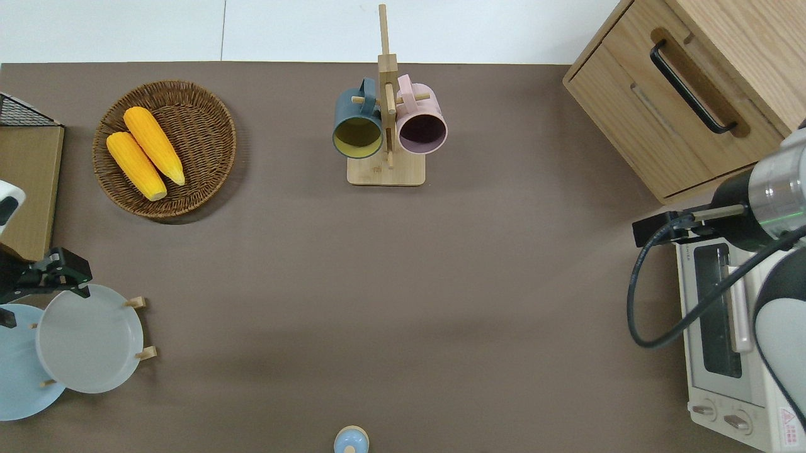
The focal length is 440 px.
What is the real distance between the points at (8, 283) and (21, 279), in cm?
3.1
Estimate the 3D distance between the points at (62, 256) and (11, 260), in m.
0.047
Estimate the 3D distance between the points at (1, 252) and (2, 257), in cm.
0.5
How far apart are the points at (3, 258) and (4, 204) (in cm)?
6.0
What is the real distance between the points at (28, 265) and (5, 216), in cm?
7.6
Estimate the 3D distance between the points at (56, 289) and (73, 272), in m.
0.032
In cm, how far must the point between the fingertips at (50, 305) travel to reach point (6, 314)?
4.4
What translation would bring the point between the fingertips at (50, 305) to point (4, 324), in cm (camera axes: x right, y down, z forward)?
-3.1, 1.8, -3.2
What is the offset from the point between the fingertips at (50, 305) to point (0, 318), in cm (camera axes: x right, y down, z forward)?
-3.2, 0.9, -3.5
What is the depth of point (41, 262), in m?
0.501
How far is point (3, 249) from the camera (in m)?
0.458
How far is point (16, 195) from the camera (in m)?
0.444
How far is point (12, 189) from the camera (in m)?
0.440
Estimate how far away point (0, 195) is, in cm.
43.2
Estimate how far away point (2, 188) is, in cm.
43.7
